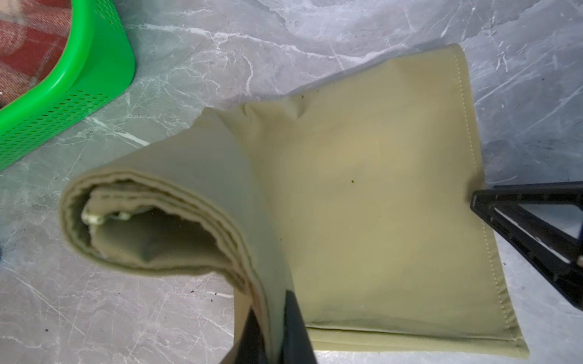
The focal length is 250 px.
| the spot at (172, 122) camera distance | 26cm. |
| the spot at (423, 215) vs the spot at (49, 144) nearer | The spot at (423, 215). |
| the spot at (513, 91) z-depth | 22cm. |
| direct distance the spot at (384, 306)–the spot at (356, 165) | 12cm. |
| 3D dist the spot at (49, 144) to the spot at (423, 215) | 42cm. |
| measured distance the spot at (297, 69) to the spot at (172, 122) | 14cm. |
| sensor-to-spot at (384, 306) distance | 23cm. |
